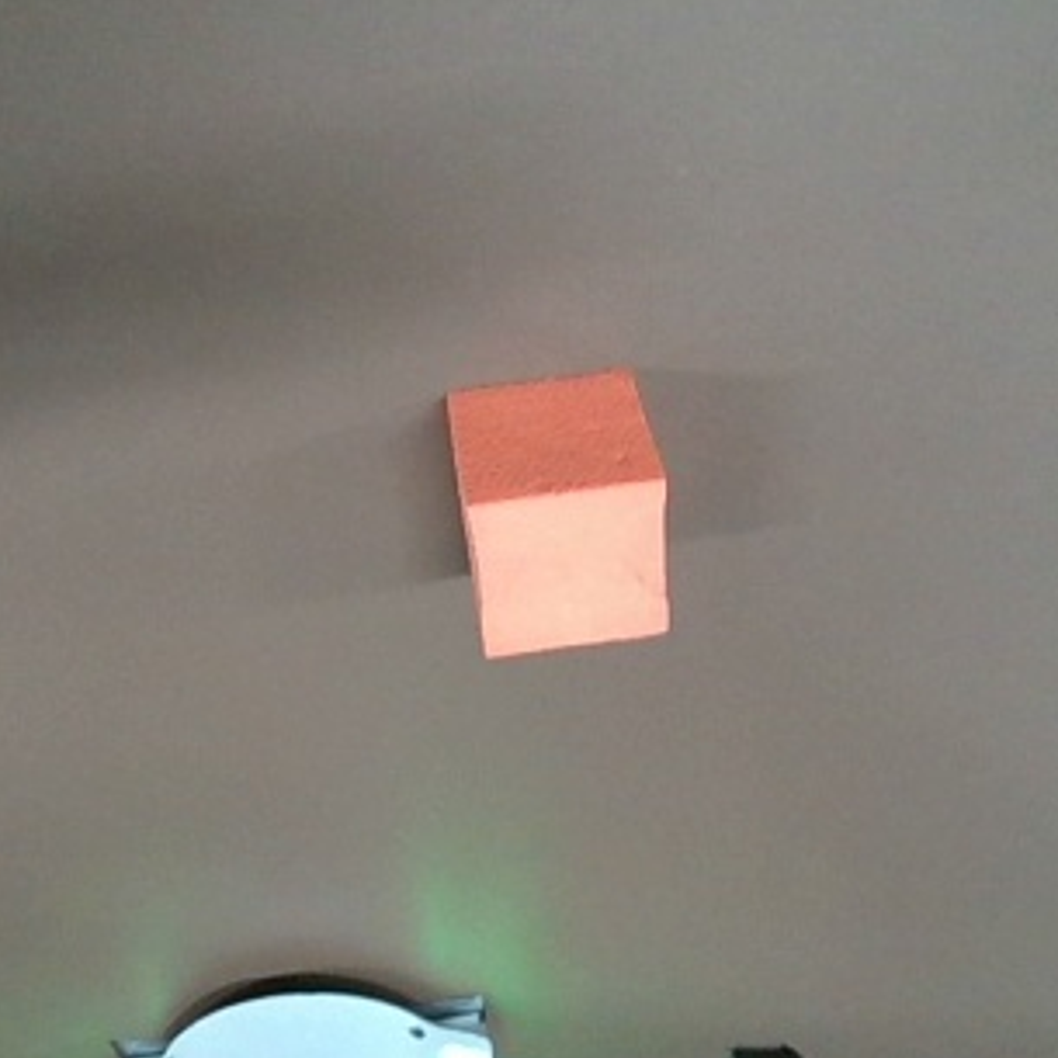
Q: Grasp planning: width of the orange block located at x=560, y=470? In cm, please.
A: Approx. 5.8 cm
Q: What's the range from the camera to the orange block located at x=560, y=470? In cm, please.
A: Approx. 40.1 cm
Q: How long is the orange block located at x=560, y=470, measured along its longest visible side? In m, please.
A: Approx. 0.084 m
